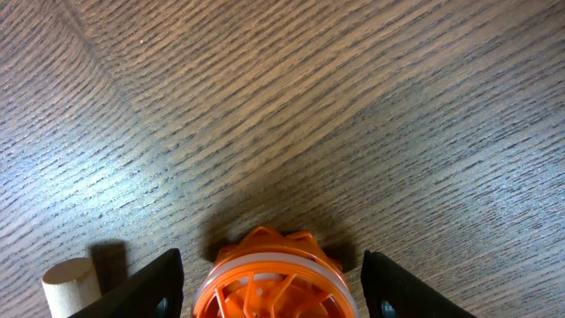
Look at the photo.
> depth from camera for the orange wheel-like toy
~8.3 cm
